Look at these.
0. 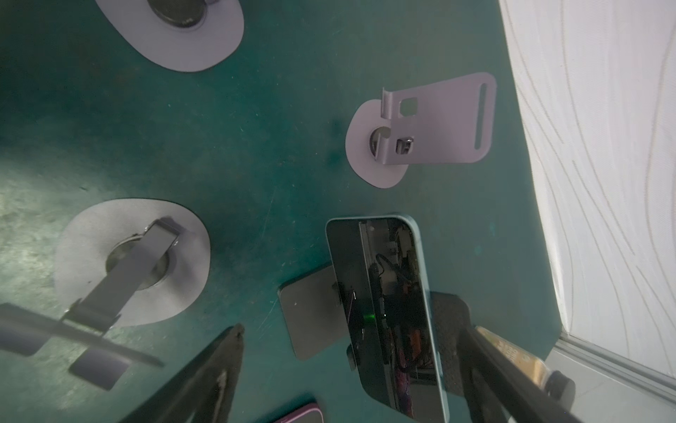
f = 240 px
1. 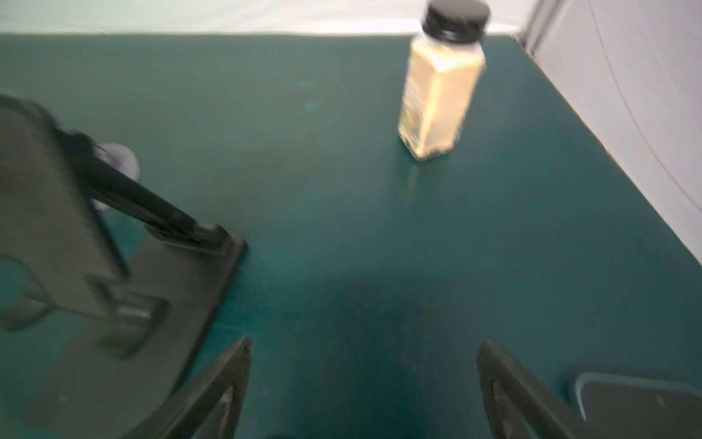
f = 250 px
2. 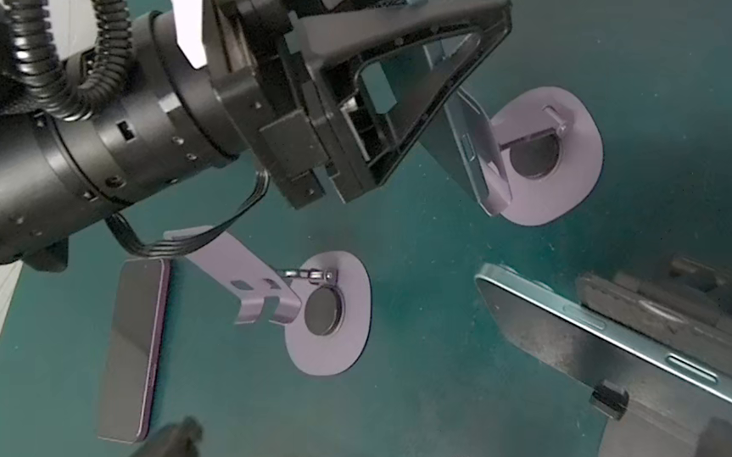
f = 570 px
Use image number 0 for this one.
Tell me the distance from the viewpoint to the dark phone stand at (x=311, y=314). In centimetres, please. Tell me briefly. Somewhere near 21.8 cm.
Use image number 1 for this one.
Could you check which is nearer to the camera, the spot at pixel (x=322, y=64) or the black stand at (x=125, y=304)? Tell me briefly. Pretty sure it's the black stand at (x=125, y=304).
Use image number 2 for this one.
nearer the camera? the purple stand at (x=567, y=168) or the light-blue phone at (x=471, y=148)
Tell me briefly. Closer: the light-blue phone
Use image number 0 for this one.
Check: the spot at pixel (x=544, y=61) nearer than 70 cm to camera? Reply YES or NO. YES.
